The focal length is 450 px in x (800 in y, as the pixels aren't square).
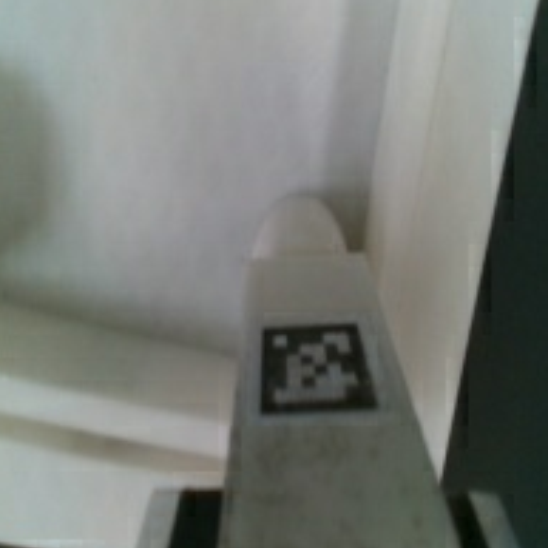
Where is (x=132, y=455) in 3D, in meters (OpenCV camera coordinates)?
(-0.040, 0.029, 0.129)

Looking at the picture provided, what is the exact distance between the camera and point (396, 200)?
0.115m

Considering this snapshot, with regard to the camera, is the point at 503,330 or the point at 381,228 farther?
the point at 503,330

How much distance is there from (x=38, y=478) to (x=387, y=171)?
0.110 metres

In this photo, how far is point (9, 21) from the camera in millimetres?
130

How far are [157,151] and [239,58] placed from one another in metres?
0.030

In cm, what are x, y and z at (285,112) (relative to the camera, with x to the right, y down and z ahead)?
(0.3, -2.7, 13.5)

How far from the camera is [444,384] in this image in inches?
4.93

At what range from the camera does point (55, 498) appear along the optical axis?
0.132 m

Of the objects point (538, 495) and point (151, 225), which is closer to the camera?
point (151, 225)

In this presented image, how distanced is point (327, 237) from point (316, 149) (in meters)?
0.020

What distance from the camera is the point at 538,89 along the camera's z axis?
5.37 inches

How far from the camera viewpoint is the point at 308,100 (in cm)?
13.4

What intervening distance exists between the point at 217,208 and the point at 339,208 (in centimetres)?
3.8

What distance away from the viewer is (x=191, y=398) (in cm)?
13.1

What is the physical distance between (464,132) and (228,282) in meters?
0.074

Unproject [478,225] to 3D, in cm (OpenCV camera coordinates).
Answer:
(5.3, -0.7, 11.6)

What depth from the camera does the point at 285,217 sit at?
131mm

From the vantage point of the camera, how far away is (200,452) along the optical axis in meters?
0.129

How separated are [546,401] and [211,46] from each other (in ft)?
0.442
